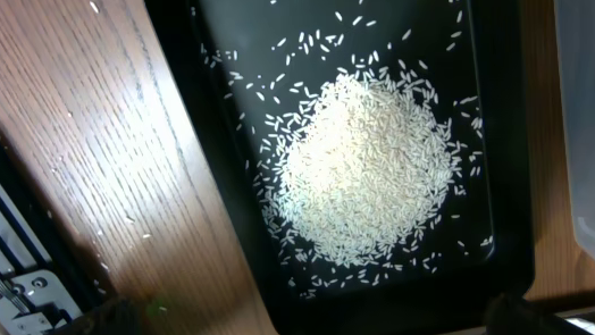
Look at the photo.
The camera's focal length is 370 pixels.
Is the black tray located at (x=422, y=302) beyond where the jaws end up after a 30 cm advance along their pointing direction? no
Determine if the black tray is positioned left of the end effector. no
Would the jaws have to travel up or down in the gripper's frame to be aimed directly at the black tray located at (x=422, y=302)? down
